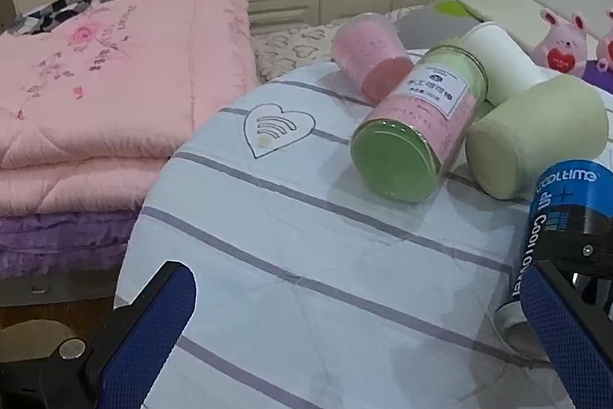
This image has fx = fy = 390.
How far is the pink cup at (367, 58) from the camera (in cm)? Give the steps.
Physical size ~ 6.3 cm
Opposite edges: (346, 76), (397, 33)
Size in the image = sqrt((397 - 346)**2 + (76 - 33)**2) = 67 px
Depth = focal length * physical size / size in the image = 390 * 6.3 / 67 = 36.7 cm
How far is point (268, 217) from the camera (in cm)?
25.3
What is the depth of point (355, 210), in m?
0.26
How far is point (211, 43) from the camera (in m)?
0.88
